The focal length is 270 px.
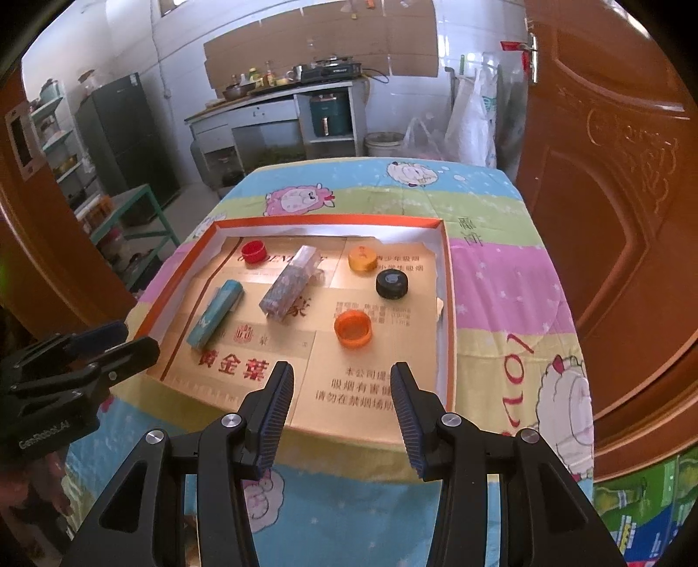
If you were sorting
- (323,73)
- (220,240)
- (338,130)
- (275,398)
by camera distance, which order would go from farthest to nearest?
(338,130)
(323,73)
(220,240)
(275,398)

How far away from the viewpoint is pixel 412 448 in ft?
0.254

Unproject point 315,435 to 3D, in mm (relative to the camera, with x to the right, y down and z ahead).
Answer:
(-21, 99, 177)

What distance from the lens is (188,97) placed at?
1624 millimetres

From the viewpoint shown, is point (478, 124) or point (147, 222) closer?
point (478, 124)

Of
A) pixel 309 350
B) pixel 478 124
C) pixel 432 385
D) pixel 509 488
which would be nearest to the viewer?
pixel 509 488

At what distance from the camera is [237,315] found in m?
0.256

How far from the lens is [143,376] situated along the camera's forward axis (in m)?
0.222

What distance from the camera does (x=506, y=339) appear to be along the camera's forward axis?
0.206 metres

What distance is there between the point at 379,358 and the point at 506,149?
4.862 feet

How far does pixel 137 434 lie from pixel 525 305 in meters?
0.406

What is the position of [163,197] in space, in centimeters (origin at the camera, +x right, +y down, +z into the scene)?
(-180.3, -101.3, 211.6)

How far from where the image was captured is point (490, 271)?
0.258 m

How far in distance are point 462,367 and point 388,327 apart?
7.0 cm

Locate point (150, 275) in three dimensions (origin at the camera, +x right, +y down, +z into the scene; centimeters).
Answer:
(-122.4, -14.4, 138.0)

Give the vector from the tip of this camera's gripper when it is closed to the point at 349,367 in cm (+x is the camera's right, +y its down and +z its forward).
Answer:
(0.3, 1.8, 7.9)

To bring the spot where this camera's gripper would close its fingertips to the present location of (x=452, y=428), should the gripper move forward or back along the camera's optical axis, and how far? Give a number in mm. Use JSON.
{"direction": "back", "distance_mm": 57}

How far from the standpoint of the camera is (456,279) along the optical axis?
256mm

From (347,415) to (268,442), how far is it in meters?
0.119

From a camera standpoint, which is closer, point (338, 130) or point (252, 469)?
point (252, 469)

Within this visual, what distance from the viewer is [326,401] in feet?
0.634

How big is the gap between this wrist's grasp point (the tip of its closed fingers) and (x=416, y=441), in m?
0.060

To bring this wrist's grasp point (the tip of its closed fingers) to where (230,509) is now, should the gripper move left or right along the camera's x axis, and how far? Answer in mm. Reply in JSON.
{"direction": "left", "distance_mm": 27}

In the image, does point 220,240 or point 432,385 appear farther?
point 220,240

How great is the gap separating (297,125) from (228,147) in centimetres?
50.3

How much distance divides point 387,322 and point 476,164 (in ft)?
4.044

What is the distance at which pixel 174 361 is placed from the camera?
232 mm
